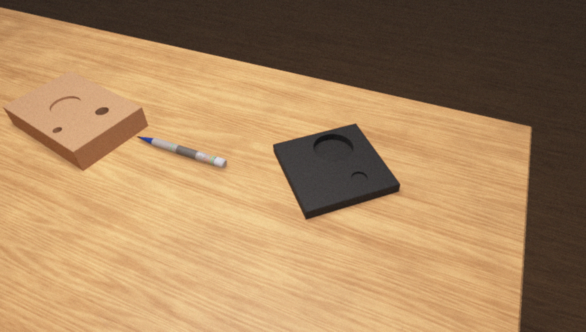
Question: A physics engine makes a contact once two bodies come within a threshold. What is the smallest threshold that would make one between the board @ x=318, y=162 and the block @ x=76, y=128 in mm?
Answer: 160 mm

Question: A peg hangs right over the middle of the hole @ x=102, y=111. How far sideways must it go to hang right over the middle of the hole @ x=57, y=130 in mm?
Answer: 51 mm

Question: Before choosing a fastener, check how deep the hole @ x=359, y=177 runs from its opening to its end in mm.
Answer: 3 mm

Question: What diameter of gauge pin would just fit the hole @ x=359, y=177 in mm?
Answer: 17 mm

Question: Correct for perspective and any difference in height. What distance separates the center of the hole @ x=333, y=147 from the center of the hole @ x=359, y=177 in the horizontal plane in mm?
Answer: 51 mm

